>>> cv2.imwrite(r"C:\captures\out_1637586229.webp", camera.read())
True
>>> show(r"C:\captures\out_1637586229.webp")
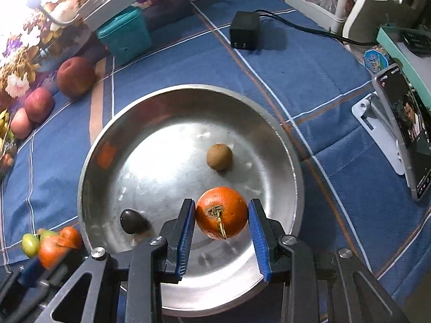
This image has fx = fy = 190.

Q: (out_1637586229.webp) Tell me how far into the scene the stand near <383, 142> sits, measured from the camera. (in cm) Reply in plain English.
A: It's about 17.6 centimetres away.
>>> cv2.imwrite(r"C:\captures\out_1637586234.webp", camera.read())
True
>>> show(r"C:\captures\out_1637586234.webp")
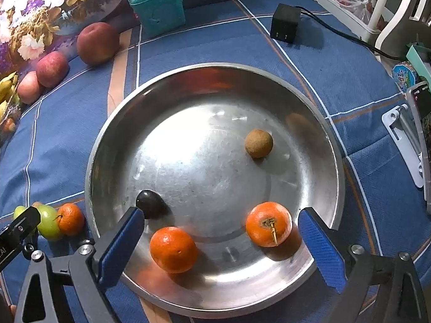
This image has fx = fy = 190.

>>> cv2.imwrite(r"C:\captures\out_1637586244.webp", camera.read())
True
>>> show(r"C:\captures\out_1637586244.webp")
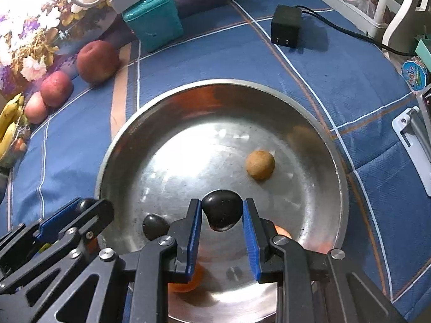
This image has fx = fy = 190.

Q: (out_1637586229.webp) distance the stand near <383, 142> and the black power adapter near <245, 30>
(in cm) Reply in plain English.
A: It's about 23.4 centimetres.
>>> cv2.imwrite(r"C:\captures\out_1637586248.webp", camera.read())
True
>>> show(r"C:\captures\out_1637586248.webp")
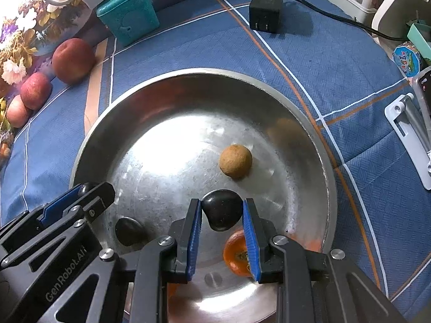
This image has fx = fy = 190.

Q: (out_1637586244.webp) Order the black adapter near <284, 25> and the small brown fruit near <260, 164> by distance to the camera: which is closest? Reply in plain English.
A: the small brown fruit
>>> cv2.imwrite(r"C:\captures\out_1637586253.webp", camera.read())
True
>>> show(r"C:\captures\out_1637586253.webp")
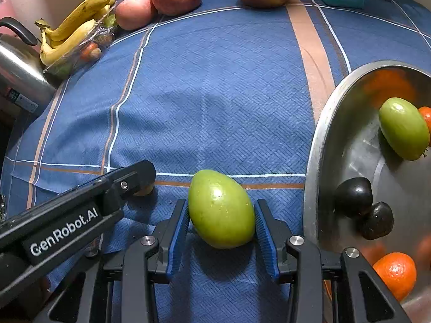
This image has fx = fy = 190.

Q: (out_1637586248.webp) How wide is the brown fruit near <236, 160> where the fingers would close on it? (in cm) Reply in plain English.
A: It's about 2.6 centimetres across.
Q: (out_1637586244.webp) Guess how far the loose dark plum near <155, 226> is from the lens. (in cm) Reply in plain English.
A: The loose dark plum near <155, 226> sits about 15.7 centimetres away.
